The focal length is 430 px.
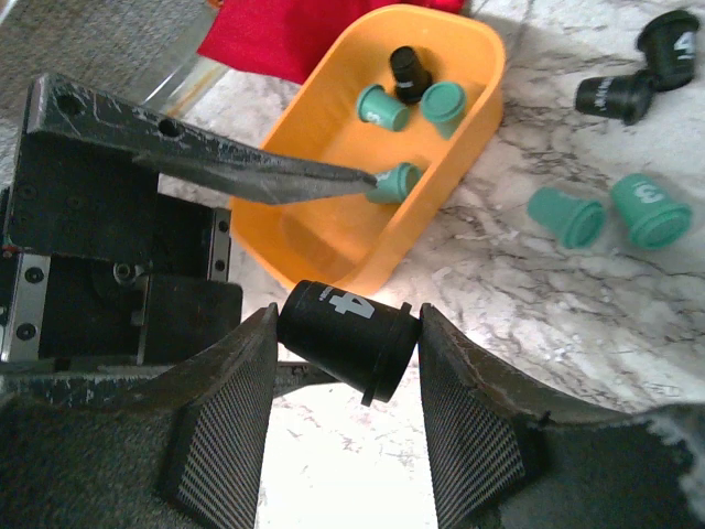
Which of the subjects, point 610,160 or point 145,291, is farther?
point 610,160

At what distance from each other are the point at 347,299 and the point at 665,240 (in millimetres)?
234

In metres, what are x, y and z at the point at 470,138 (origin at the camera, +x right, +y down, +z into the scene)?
(0.085, -0.094, 0.315)

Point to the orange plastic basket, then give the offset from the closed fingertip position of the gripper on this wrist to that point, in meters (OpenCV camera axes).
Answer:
(320, 237), offset (-0.027, -0.045, 0.255)

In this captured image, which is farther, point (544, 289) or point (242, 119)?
point (242, 119)

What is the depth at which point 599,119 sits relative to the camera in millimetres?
320

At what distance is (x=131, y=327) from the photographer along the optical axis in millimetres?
184

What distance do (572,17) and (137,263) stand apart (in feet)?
1.262

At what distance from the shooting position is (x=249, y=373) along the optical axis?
0.089 metres

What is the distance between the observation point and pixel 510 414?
2.44 inches

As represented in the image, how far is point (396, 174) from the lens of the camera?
1.139 ft

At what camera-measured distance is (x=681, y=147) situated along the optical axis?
0.289 meters

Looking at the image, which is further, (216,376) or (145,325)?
(145,325)

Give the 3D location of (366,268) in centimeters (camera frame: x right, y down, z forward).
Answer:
(0.8, 0.1, 30.4)

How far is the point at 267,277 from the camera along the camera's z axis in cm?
42.4

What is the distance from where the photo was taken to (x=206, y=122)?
0.545 metres

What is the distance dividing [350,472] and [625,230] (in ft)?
0.858

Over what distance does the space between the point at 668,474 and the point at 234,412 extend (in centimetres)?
6.1
